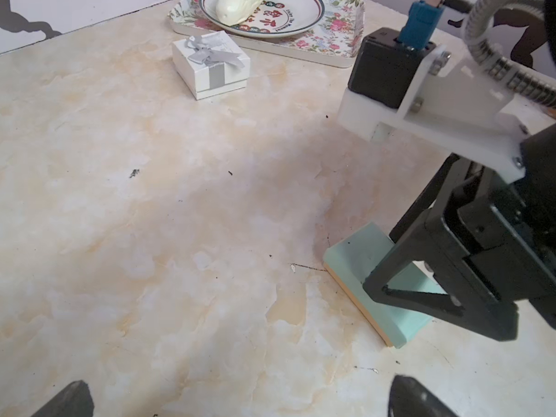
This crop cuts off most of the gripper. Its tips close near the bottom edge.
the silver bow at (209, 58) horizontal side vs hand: left
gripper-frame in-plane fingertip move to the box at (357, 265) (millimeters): 92 right, 48 down
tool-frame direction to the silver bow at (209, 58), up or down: up
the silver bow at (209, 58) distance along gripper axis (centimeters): 34.9
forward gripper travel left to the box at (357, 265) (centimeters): 13.7
